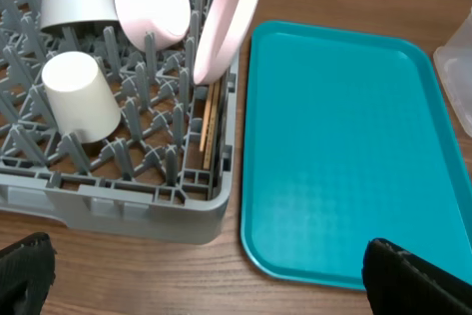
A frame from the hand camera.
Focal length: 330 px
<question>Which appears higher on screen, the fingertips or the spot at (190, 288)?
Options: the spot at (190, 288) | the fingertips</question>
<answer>the fingertips</answer>
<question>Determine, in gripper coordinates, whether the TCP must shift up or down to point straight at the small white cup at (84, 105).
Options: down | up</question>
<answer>down</answer>
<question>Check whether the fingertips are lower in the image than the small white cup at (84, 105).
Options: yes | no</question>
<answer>yes</answer>
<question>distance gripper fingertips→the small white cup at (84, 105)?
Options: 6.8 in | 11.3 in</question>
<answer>11.3 in</answer>
